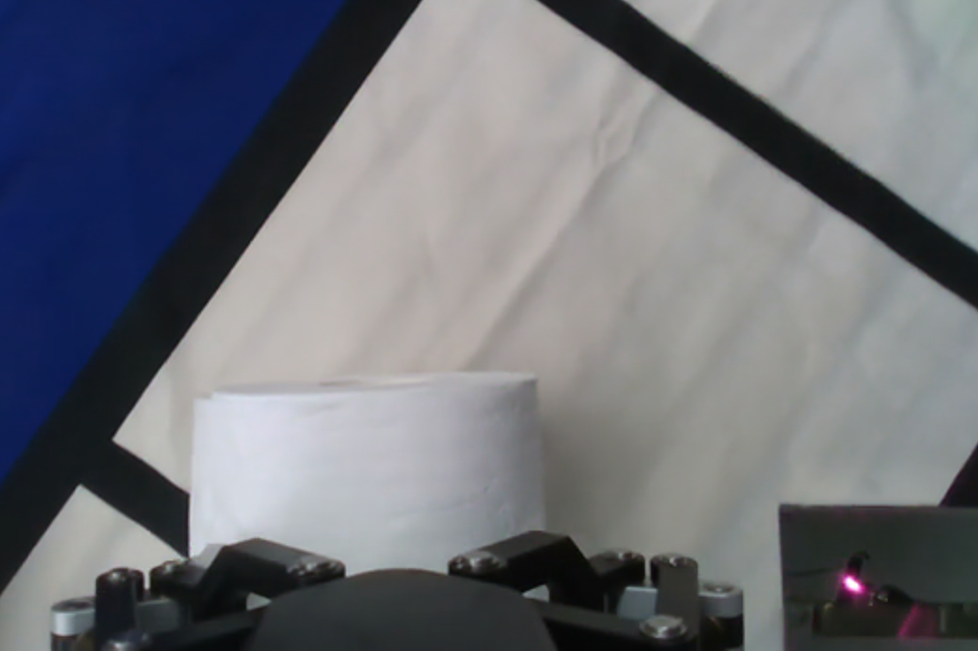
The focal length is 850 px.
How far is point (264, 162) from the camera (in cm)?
34.4
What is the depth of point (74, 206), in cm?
33.9
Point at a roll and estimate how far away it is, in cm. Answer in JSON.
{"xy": [375, 471], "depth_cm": 23.7}
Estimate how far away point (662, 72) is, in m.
0.354
